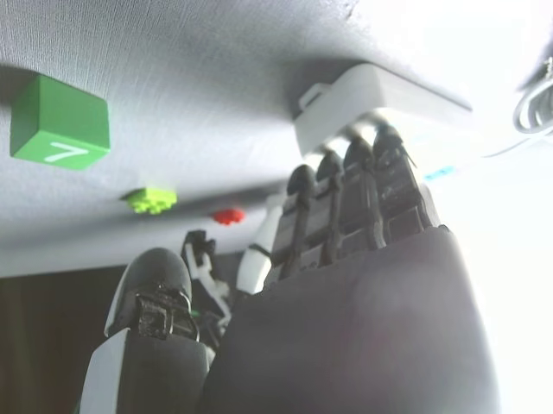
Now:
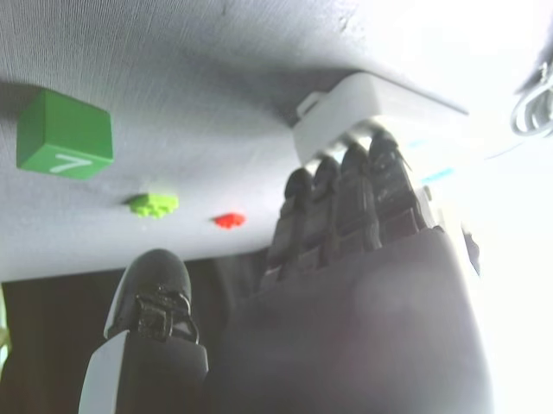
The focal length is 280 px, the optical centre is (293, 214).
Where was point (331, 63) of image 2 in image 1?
[335, 53]
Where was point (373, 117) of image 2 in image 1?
[377, 110]
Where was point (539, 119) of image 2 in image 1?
[543, 116]
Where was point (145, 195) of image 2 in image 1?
[143, 189]
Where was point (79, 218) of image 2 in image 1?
[76, 213]
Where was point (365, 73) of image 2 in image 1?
[369, 64]
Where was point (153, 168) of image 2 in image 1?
[151, 161]
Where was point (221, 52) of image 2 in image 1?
[223, 38]
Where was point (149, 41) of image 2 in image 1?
[149, 25]
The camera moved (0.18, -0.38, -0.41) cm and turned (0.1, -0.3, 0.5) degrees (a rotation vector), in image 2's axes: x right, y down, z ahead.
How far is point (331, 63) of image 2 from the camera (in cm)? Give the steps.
Same point in image 1: (335, 53)
Lens distortion: small
With the camera's turn undone = (335, 53) rotated by (-0.1, 0.3, -0.5) degrees = (335, 53)
Parallax in y = 53 − 63 = -10 px
Pixels from centre = 53 − 214 = -161 px
Depth = (focal length × move down − pixels from centre × move ahead) / parallax = (280 × (-0.38) − (-161) × (-0.41)) / (-10) = (-106.4 − 66.01) / (-10) = -172.41 / (-10) = 17.2 cm
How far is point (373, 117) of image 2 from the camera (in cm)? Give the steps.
Same point in image 1: (377, 110)
Lens distortion: small
With the camera's turn undone = (377, 110) rotated by (-0.1, 0.3, -0.5) degrees = (378, 110)
Parallax in y = 110 − 117 = -7 px, too small to triangulate
Estimated depth ≈ 16.4 cm
